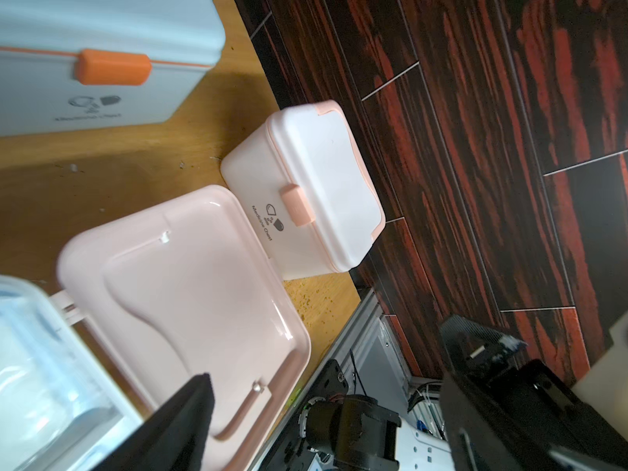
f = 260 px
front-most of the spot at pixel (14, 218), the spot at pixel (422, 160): The spot at pixel (14, 218).
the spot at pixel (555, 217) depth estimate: 0.393 m.
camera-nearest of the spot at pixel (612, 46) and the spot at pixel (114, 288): The spot at pixel (114, 288).
